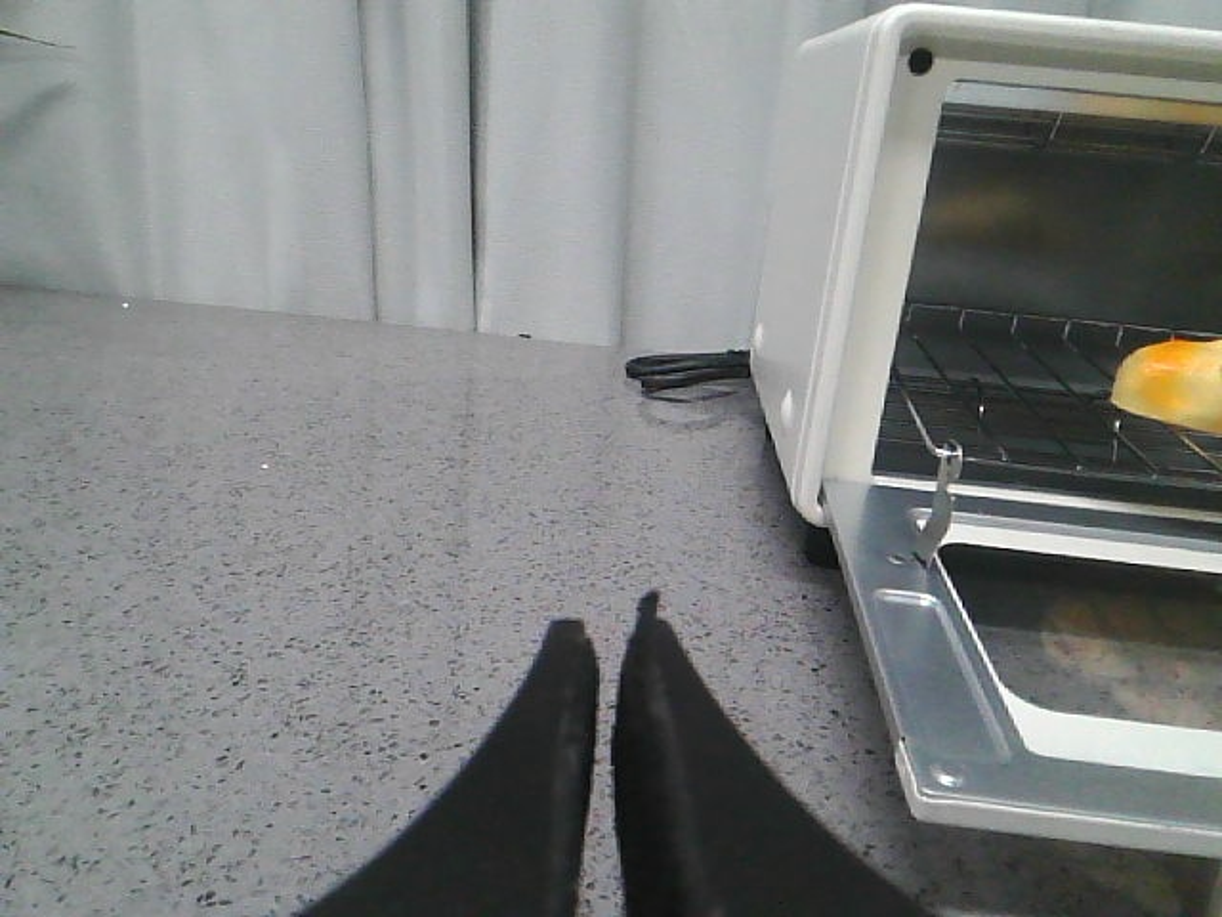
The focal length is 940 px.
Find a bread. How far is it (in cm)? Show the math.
Position in the image: (1177, 377)
Edge pixels: (1165, 341), (1165, 423)
Size in pixels = 423 - 341 = 82 px
True size ≈ 2.9 cm
Depth = focal length · true size / size in pixels = 940 · 2.9 / 82 = 33.2 cm
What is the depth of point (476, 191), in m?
0.64
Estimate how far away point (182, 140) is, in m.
0.64
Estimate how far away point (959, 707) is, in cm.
22.3
